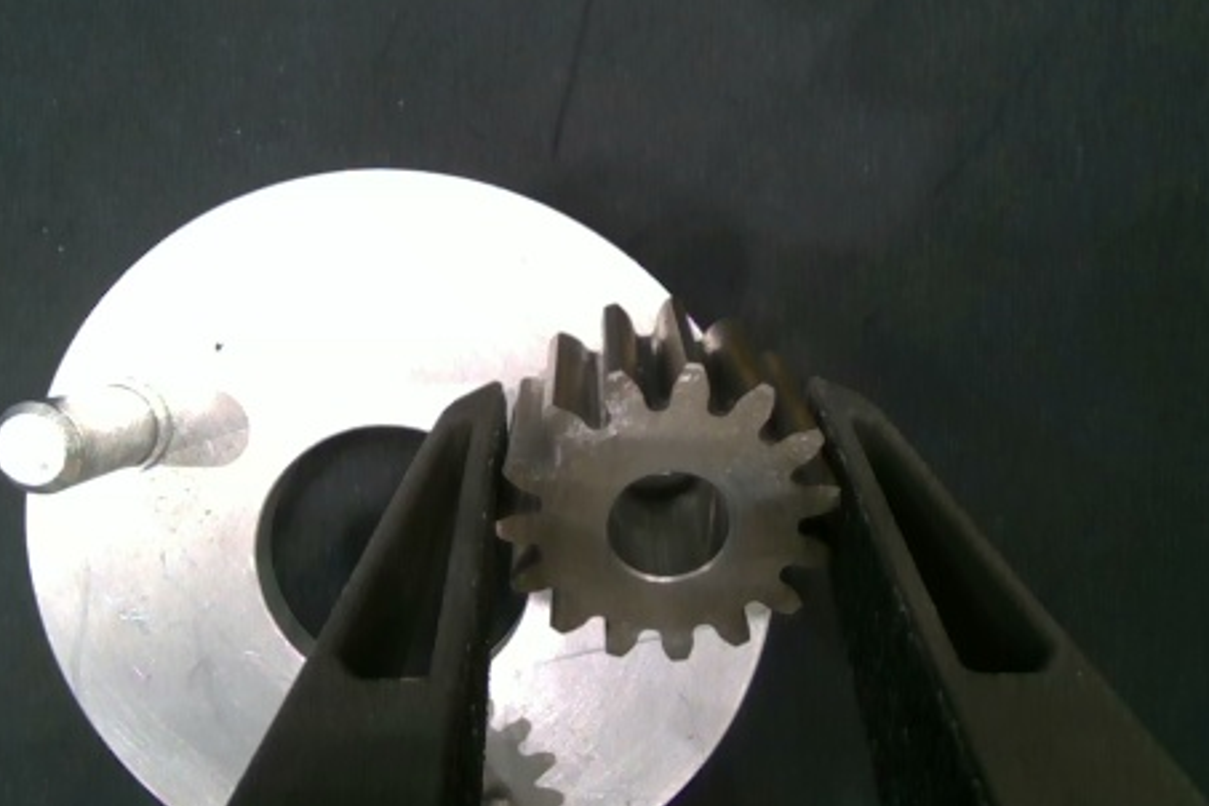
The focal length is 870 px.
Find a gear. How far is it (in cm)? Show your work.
Location: (663, 505)
Endpoints: (507, 457), (834, 506)
Size in the image = √((834 - 507)² + (506 - 457)²) = 331 px
True size ≈ 3.9 cm
Depth = focal length · true size / size in the image = 870 · 3.9 / 331 = 10.3 cm
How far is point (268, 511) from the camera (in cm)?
16.2
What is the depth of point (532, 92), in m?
0.149
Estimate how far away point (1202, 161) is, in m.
0.145
